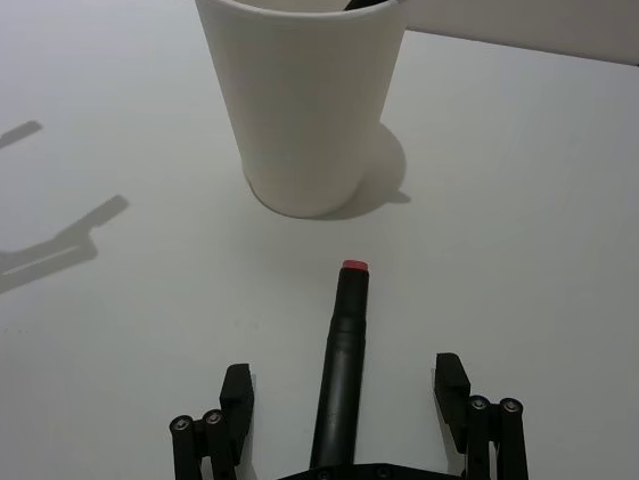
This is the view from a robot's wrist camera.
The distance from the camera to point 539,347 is 195 millimetres.
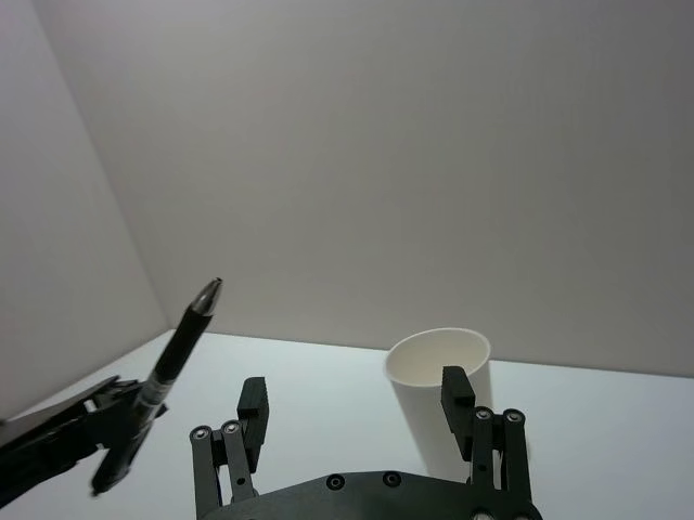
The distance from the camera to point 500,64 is 373 millimetres.
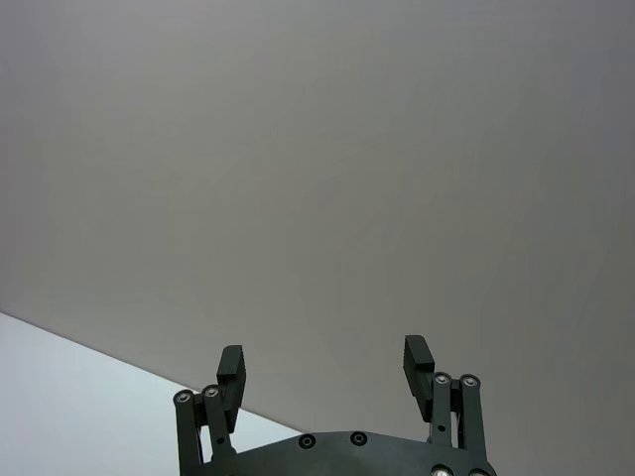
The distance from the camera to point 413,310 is 345 millimetres.
